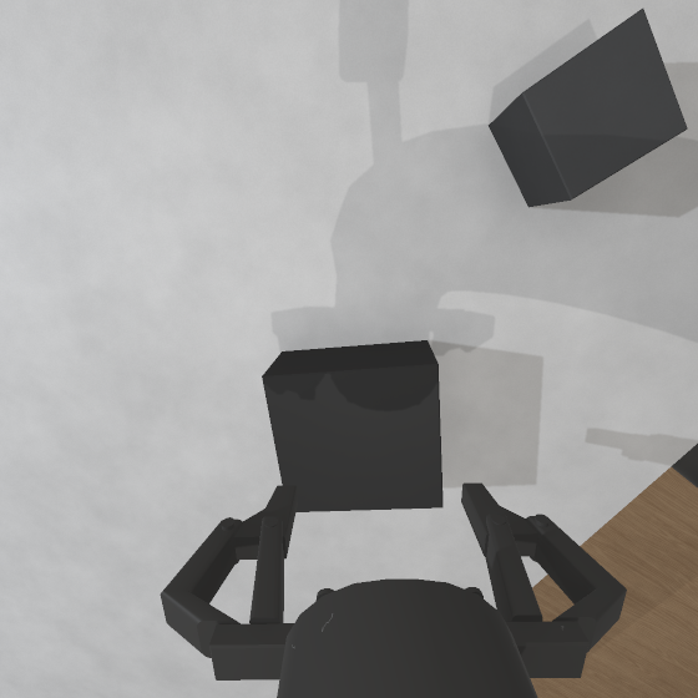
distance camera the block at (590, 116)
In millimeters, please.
155 mm
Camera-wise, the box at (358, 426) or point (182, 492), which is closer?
the box at (358, 426)
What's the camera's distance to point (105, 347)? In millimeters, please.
262 mm
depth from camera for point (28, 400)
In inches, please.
11.1 in
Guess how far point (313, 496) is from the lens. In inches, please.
9.0 in
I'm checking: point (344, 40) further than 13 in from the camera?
nope
